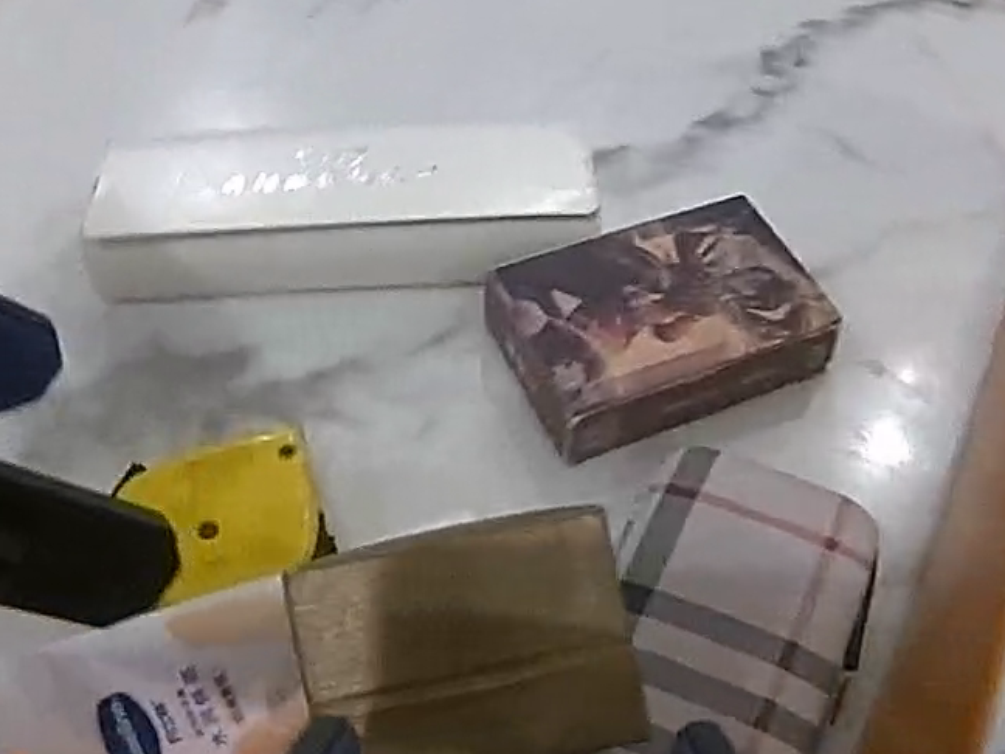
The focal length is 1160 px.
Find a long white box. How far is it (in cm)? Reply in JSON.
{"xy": [335, 200], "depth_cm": 33.3}
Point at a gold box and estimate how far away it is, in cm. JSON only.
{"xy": [461, 650], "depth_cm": 19.5}
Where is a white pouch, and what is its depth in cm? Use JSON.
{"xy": [179, 684], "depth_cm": 24.9}
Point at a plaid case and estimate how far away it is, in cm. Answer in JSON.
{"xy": [754, 604], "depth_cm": 27.0}
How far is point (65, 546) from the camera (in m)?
0.138
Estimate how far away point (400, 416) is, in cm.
32.7
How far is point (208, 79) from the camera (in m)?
0.414
